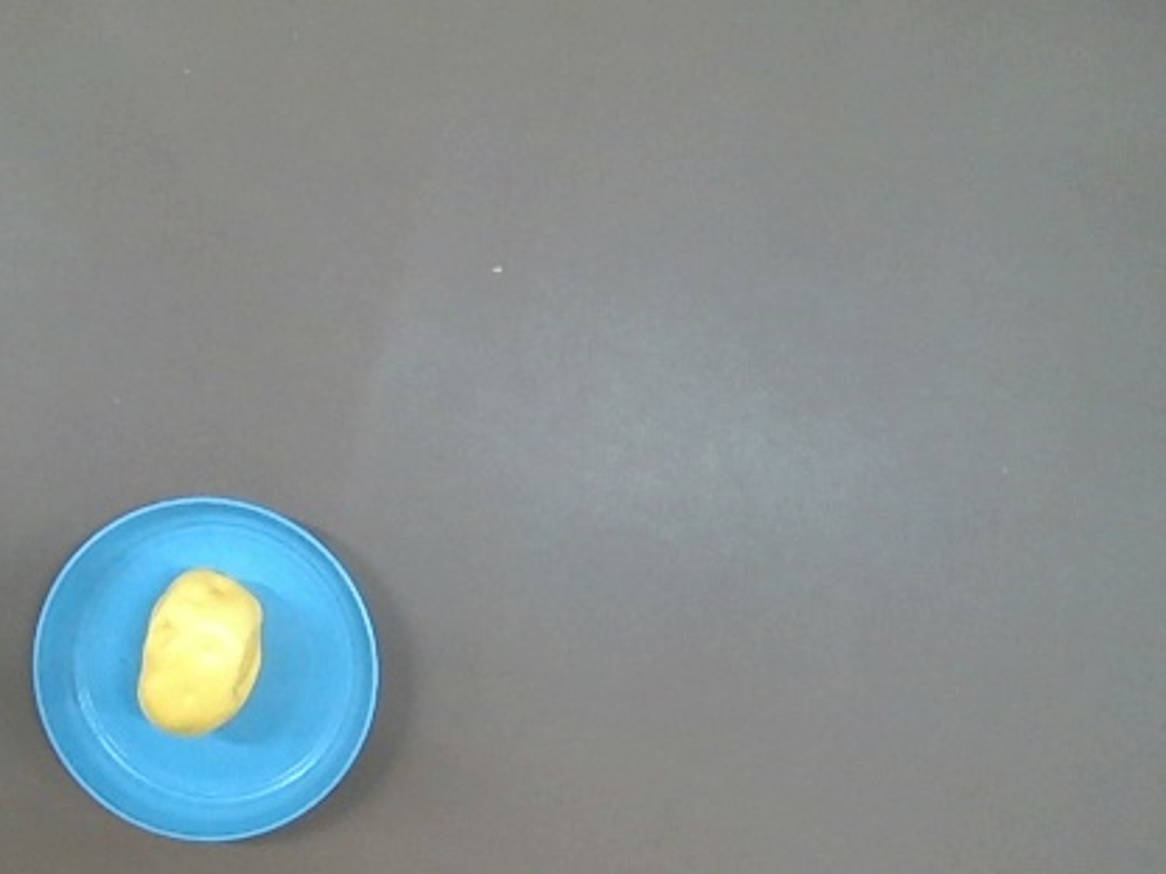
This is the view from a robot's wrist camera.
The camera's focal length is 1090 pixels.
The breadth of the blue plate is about 19.6 centimetres.
